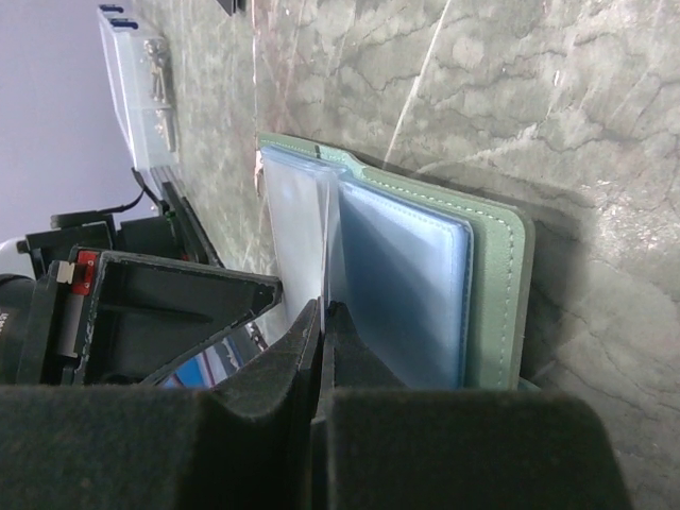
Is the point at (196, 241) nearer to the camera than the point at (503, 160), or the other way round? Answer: the point at (503, 160)
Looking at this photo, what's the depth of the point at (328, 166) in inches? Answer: 6.1 inches
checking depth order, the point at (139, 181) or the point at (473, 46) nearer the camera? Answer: the point at (473, 46)
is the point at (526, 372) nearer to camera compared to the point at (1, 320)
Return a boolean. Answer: true
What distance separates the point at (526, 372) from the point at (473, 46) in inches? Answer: 3.0 inches
